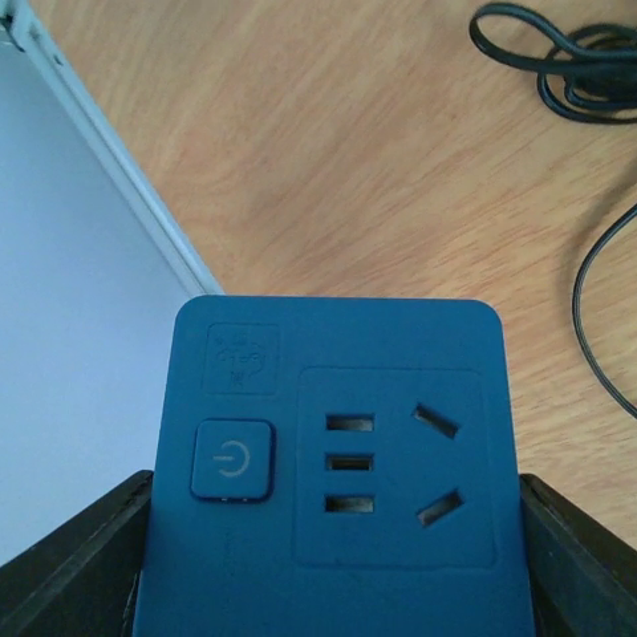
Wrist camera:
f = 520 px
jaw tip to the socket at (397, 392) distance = 0.044 meters
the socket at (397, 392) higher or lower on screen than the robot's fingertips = higher
